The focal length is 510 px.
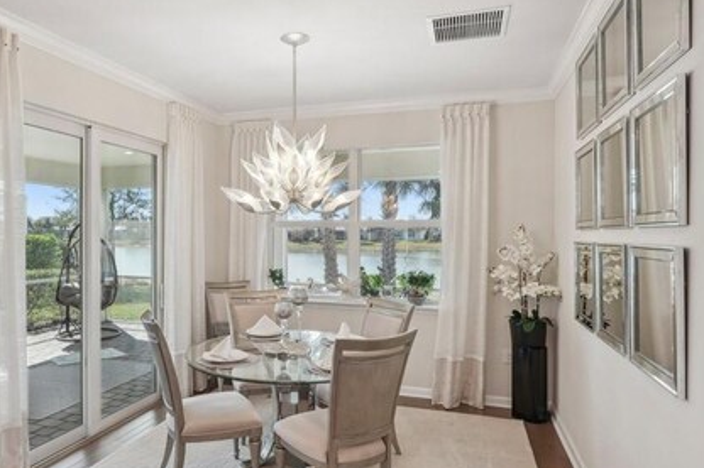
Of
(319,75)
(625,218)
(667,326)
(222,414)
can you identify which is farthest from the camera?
(319,75)

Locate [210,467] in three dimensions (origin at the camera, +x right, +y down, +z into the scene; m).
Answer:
(-0.90, 1.47, 3.11)

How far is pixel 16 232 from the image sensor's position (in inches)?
104

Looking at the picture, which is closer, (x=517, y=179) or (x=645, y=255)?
(x=645, y=255)

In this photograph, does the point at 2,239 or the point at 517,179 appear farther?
the point at 517,179

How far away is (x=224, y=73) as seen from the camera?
12.7 feet

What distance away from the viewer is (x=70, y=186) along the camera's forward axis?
3.36 metres

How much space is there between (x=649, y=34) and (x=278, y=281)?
12.1 ft

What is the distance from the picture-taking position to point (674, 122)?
6.11 ft

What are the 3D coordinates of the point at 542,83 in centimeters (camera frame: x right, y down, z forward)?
(154, -124, 439)

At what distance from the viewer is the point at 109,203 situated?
3735 mm

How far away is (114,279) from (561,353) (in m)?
3.50

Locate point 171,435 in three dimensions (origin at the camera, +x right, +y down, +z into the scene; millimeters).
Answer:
(-1046, 1160, 2822)

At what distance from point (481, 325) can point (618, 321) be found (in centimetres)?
205

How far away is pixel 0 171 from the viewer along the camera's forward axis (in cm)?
255

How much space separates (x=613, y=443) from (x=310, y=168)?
2104mm

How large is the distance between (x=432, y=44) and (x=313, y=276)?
2619mm

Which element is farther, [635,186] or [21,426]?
[21,426]

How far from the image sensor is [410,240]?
4.94m

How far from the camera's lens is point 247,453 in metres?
3.31

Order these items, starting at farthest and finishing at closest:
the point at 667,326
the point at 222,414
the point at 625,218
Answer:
the point at 222,414
the point at 625,218
the point at 667,326

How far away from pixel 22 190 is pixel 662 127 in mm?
3080

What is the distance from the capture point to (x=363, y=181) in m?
5.05
